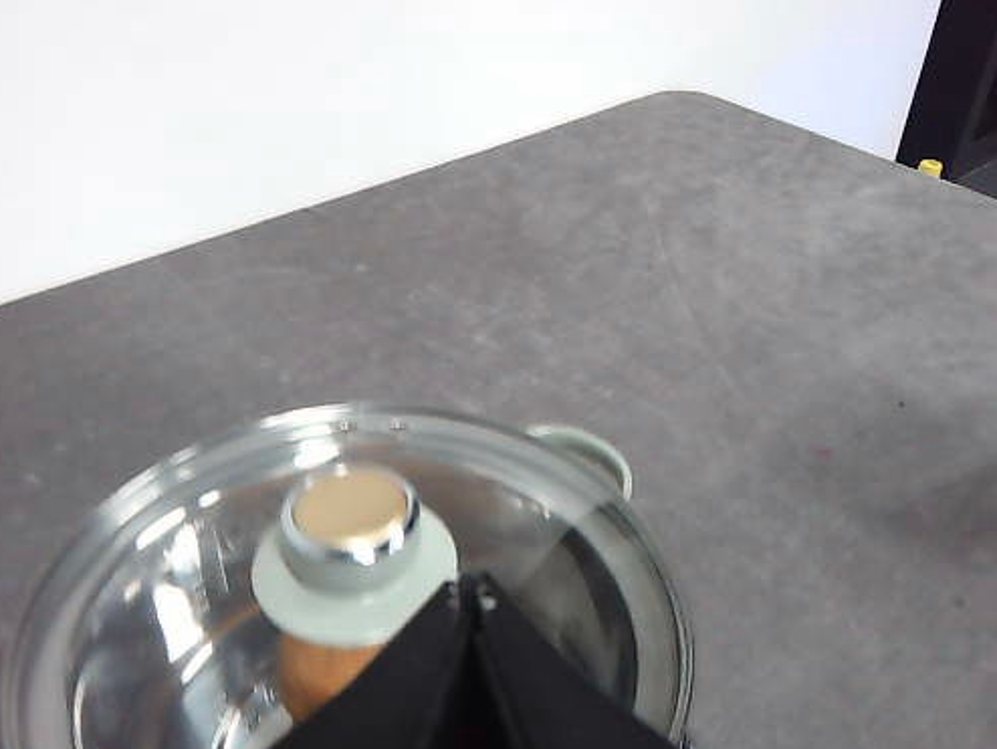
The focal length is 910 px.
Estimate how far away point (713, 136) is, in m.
1.061
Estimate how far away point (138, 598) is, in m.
0.371
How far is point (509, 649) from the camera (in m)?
0.105
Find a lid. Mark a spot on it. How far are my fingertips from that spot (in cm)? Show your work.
Where the fingertips would meet: pixel (468, 604), depth ≈ 13.3 cm
Lid: pixel (303, 527), depth ≈ 29.5 cm
Ahead = object depth − fingertip depth = 29.5 − 13.3 = 16.2 cm
Right of the fingertips ≈ -5.3 cm
Down from the fingertips ≈ 0.8 cm
Straight-line distance = √(ahead² + right² + down²) = √(16.2² + (-5.3)² + 0.8²) = 17.1 cm
